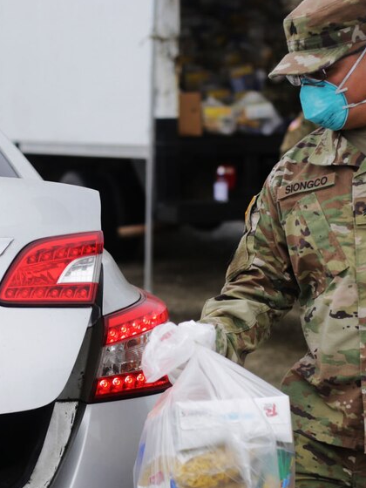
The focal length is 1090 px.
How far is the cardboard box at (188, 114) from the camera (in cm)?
832.8
